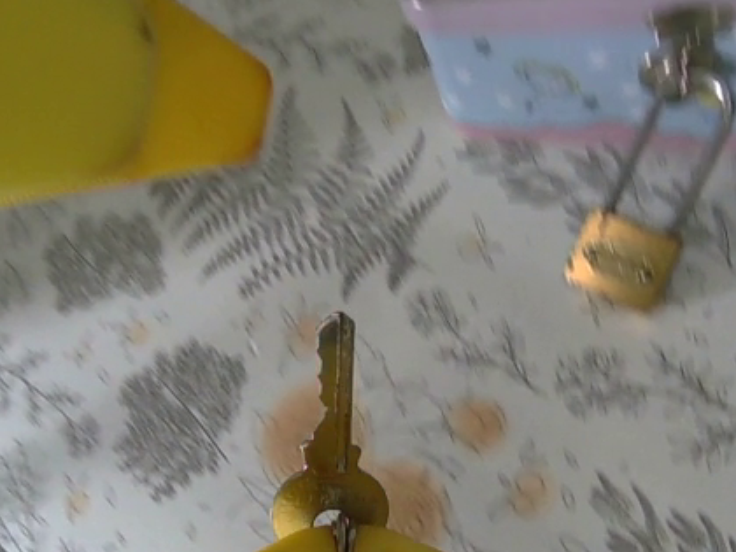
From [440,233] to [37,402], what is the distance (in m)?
0.19

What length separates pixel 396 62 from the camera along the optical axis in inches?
12.09

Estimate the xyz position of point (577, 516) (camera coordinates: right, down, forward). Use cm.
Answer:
(6.3, 7.3, 20.7)

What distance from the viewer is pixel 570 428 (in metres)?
0.22

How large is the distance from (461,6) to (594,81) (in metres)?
0.05

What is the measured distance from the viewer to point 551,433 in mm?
220

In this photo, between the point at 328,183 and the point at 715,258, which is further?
the point at 328,183

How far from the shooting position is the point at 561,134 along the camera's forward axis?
266 mm

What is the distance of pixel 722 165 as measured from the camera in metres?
0.24

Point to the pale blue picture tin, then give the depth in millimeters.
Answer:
(540, 79), 234 millimeters

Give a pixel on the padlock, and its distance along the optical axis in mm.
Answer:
(624,254), 219 mm

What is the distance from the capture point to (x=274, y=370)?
0.26 meters

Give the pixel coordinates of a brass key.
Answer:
(332, 410)

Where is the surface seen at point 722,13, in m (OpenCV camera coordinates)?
(0.095, -0.070, 0.189)

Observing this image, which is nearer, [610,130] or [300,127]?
[610,130]

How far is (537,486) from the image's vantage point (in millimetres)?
214

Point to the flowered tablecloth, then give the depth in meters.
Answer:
[205, 410], 0.261 meters

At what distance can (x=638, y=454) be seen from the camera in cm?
21.0

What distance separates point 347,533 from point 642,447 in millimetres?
153

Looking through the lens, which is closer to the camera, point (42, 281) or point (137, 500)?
point (137, 500)

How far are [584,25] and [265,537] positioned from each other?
193 mm
